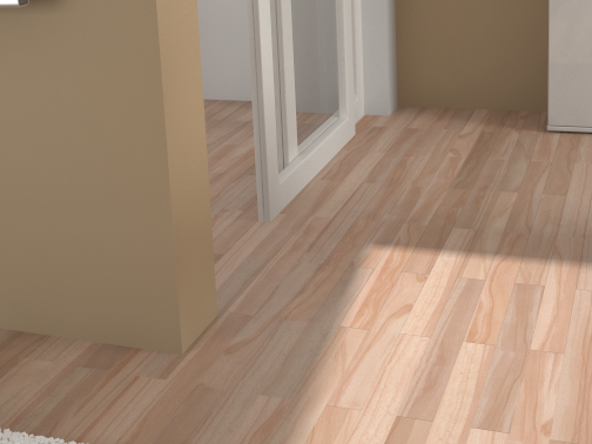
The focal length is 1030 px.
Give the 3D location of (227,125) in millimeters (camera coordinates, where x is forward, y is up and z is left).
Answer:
(5080, 476, 338)

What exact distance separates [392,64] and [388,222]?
1614 mm

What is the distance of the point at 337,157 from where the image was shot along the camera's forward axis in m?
4.49

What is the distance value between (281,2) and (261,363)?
1538 millimetres

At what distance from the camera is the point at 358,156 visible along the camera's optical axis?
14.7 ft

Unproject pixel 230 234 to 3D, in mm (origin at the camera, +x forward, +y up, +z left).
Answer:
(3677, -42, 231)

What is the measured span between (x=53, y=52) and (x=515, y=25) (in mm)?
2906

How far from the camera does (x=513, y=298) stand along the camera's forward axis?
312cm

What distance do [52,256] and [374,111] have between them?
8.47ft

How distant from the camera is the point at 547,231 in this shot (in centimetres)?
360

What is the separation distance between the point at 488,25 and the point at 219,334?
8.75 feet

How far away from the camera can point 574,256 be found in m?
3.40

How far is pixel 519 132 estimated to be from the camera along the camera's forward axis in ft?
15.6

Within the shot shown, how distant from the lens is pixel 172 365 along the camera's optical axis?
2.79m

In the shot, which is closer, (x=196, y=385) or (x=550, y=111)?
(x=196, y=385)

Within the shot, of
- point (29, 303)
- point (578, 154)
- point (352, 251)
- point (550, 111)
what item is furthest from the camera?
point (550, 111)

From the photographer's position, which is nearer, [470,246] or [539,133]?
[470,246]

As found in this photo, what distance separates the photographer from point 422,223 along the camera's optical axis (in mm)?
3712

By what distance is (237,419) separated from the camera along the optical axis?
2.53 metres

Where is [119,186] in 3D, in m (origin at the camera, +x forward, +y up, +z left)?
(2.73, 0.09, 0.47)

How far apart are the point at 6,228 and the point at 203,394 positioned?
0.75m

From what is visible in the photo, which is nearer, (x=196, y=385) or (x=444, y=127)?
(x=196, y=385)

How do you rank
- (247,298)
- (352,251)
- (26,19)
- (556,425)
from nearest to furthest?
1. (556,425)
2. (26,19)
3. (247,298)
4. (352,251)
